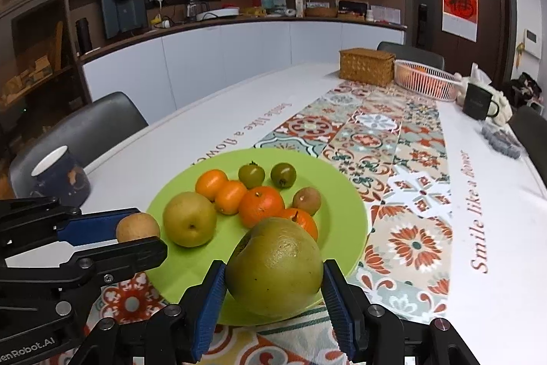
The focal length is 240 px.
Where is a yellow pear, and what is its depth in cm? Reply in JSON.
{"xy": [190, 219], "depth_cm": 18.5}
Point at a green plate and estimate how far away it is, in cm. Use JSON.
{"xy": [347, 213], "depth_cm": 21.1}
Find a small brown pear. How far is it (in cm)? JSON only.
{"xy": [137, 226], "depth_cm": 11.4}
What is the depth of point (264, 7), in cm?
163.7
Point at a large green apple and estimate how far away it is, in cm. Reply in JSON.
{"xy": [276, 265], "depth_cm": 9.4}
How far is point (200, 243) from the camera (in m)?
0.196
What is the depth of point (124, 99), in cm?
45.2
